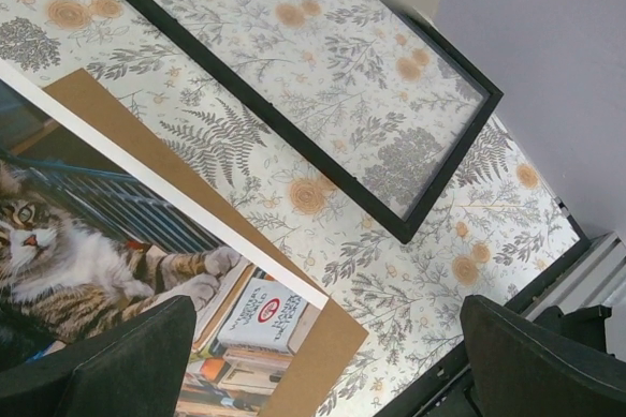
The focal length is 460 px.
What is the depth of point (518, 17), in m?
0.696
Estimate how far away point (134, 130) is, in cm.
46.5
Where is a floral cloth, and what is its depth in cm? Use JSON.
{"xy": [61, 27], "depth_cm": 47.2}
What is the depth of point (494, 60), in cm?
75.4
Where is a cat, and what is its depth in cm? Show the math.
Position in the image: (68, 282)
Edges: (34, 334), (78, 219)
Apparent size = sqrt((78 - 34)^2 + (334 - 219)^2) = 123 px
Real size ≈ 10.4 cm
Depth = focal length * real size / apparent size = 460 * 10.4 / 123 = 38.9 cm
